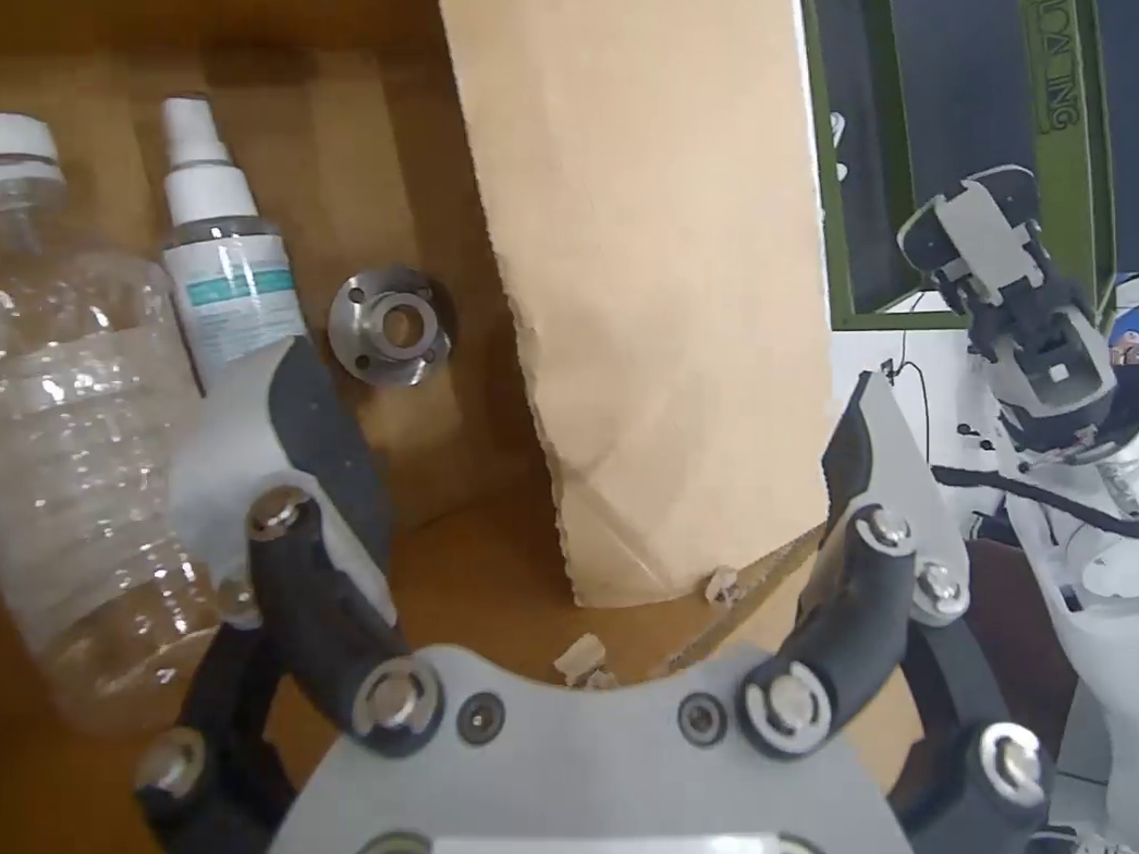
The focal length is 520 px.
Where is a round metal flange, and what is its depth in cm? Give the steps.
Location: (381, 352)
Edges: (390, 266), (390, 385)
Size in pixels = 385 - 266 = 119 px
Actual size ≈ 5.6 cm
Distance = focal length · actual size / size in pixels = 520 · 5.6 / 119 = 24.5 cm
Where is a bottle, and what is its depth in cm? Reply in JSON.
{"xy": [227, 260], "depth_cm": 17.7}
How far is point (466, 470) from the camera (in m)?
0.27
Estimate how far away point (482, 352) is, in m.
0.28
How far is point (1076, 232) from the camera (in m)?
0.62
